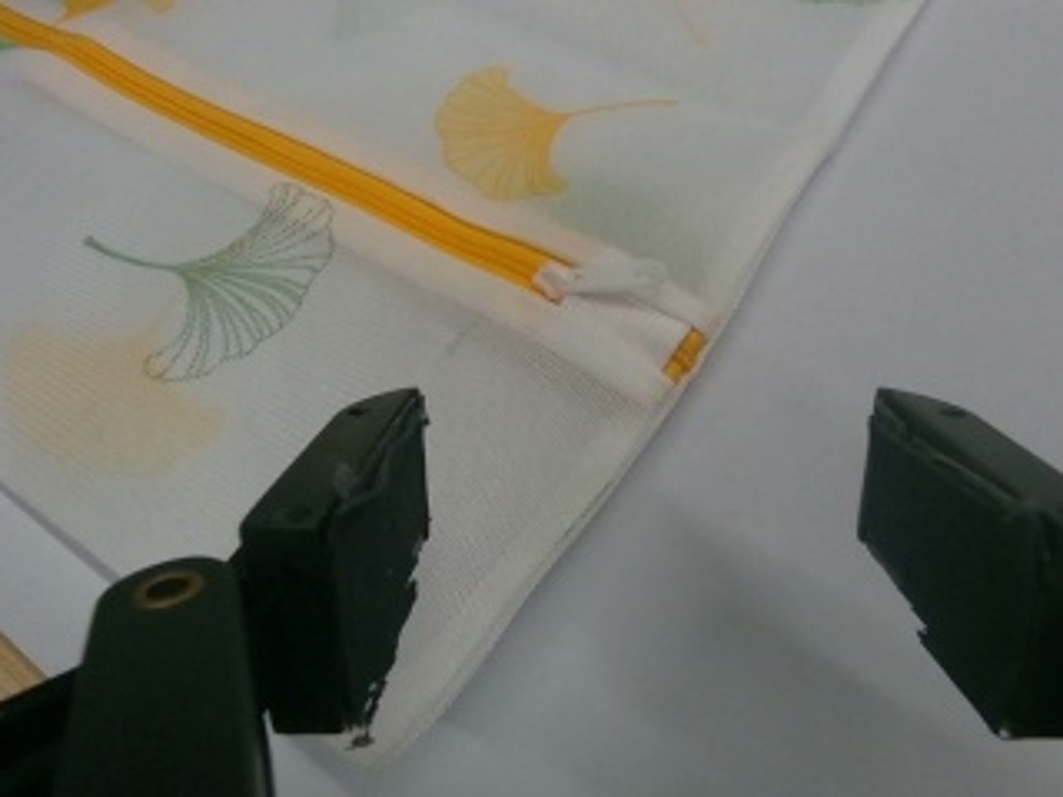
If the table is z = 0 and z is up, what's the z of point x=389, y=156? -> It's 0.0 in up.
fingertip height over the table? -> The tips are 1.0 in up.
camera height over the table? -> It's 5.0 in up.
